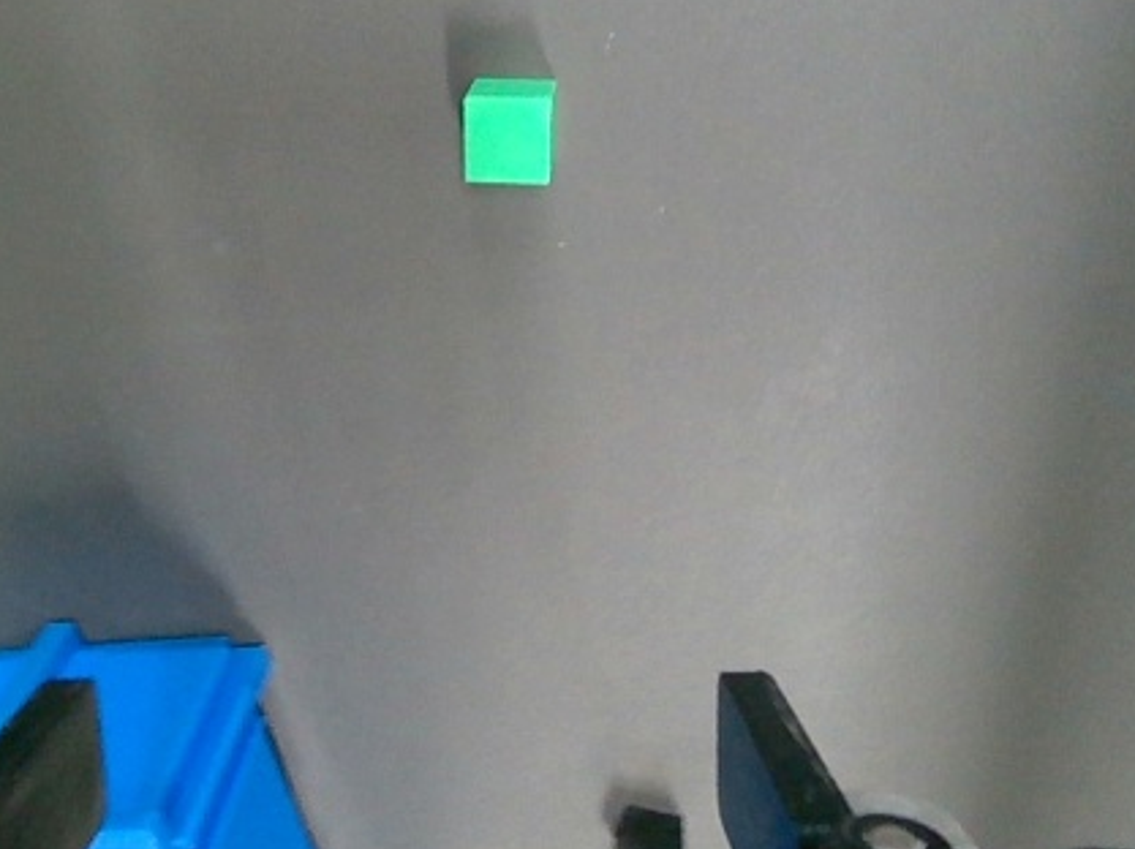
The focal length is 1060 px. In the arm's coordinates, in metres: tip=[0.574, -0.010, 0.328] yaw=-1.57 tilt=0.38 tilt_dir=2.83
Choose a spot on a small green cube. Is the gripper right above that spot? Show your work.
Small green cube: pixel (510, 110)
Spot straight below the gripper: (545, 169)
Error right in the image ≈ -0.015 m
Error up in the image ≈ 0.025 m
Image right, in the arm's axes = (cos(yaw), sin(yaw)) = (cos(-1.57), sin(-1.57)) = (0.001, -1.000)
Image up, in the arm's axes = (-sin(yaw), cos(yaw)) = (1.000, 0.001)
Move = error right × image right + error up × image up = -0.015 × (0.001, -1.000) + 0.025 × (1.000, 0.001) = (0.025, 0.015) m
Target = tip + move = (0.574, -0.010) + (0.025, 0.015) = (0.599, 0.005) m
Length of the move = √(0.025² + 0.015²) = 0.029 m
Lined up (within 0.02 m)? 0.029 ≥ 0.02, so no
